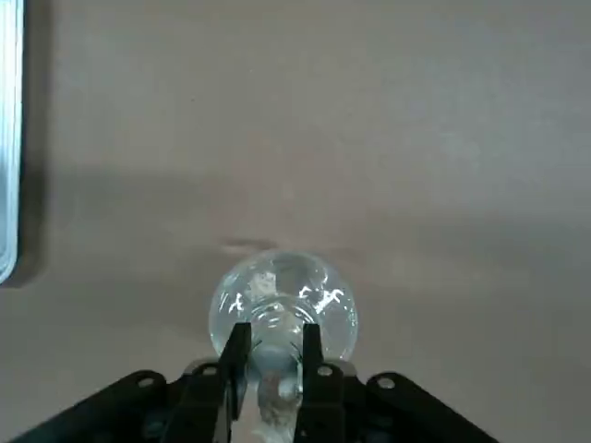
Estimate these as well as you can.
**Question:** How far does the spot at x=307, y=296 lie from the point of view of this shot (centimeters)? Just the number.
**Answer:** 19.4

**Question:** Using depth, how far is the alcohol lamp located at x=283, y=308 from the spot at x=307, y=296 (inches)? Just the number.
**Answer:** 1.1

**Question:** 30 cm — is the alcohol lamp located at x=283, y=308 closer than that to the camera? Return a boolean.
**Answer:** True

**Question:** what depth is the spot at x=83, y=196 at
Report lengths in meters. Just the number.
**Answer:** 0.222

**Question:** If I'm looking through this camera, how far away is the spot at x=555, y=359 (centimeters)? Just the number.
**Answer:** 26.1

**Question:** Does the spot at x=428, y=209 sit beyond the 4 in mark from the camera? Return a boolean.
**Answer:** True

